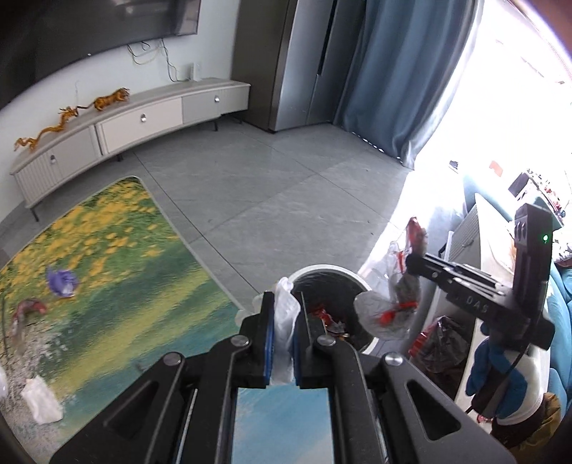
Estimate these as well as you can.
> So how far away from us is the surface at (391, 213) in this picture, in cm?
116.0
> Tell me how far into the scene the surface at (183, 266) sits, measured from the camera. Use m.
0.237
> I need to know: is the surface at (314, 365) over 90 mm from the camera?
Nope
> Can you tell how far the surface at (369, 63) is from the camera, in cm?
131.1
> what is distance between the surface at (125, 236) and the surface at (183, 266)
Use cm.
11.0
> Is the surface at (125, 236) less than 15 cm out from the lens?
Nope
